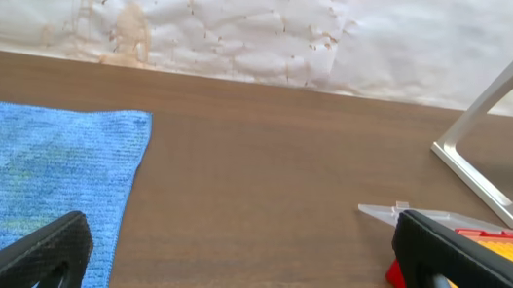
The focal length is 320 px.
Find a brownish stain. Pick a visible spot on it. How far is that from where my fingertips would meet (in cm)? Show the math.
Where the fingertips would meet: pixel (235, 230), depth ≈ 9.6 cm
Brownish stain: pixel (120, 26), depth ≈ 57.0 cm
Ahead = object depth - fingertip depth = 57.0 - 9.6 = 47.4 cm
Right of the fingertips ≈ -20.7 cm
Down from the fingertips ≈ -19.4 cm
Straight-line distance = √(ahead² + right² + down²) = √(47.4² + (-20.7)² + (-19.4)²) = 55.2 cm
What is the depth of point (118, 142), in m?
0.391
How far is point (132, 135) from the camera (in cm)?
40.5
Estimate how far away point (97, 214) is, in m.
0.294
